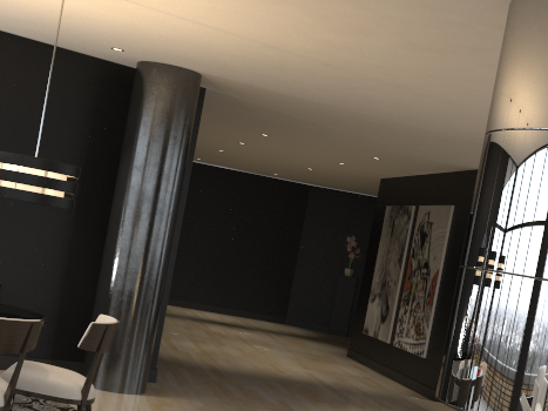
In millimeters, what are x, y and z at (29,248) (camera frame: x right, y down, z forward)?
(-2048, 364, 8725)

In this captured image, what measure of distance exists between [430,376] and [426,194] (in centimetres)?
257

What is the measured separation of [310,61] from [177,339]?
698cm

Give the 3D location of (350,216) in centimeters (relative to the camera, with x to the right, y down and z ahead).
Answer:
(147, 22, 1993)

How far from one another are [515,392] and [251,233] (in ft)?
51.8

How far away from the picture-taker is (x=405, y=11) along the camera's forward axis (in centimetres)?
543

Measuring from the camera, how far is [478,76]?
22.1 feet

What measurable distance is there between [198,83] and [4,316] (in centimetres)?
357

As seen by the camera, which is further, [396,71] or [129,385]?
[129,385]

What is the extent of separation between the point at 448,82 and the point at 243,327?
10943mm

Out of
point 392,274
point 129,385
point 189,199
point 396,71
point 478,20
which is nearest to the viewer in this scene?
point 478,20

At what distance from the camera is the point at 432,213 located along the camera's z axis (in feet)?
42.9

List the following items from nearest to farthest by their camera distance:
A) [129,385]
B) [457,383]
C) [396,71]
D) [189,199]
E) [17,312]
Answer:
[457,383] < [17,312] < [396,71] < [129,385] < [189,199]

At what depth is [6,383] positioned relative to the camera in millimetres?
5657

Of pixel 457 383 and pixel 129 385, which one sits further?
pixel 129 385

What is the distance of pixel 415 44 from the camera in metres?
6.14

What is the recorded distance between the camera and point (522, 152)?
13.9 ft

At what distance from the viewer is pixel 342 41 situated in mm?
6461

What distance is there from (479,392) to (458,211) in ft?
27.1

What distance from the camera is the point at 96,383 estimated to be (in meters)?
8.52

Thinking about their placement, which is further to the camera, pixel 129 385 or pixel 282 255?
pixel 282 255

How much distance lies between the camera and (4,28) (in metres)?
8.39

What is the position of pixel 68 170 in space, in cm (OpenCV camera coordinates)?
(-119, -20, 606)
